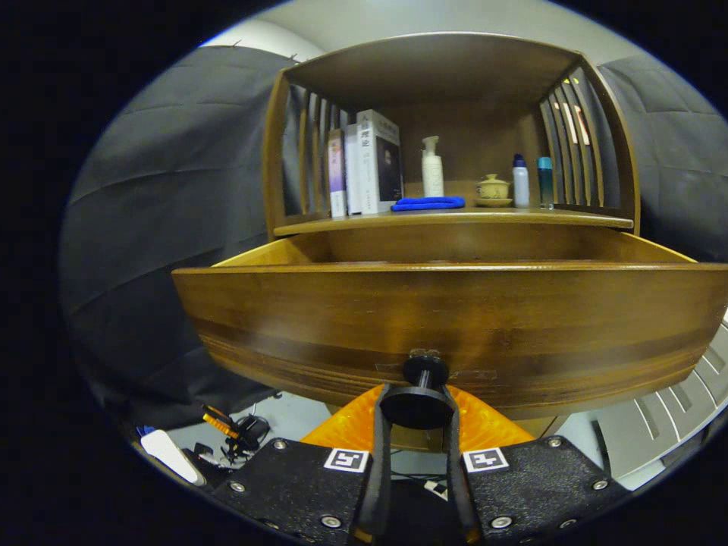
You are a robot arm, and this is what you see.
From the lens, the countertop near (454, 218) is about twenty-seven centimetres away.
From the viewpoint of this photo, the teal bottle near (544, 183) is forty centimetres away.
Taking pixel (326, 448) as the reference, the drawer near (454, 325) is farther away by five centimetres.
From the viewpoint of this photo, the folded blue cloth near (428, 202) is forty-six centimetres away.
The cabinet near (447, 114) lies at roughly fifty centimetres from the camera.
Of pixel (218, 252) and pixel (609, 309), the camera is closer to pixel (609, 309).
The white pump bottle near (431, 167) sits forty-eight centimetres from the camera.
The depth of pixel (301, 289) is fourteen centimetres.
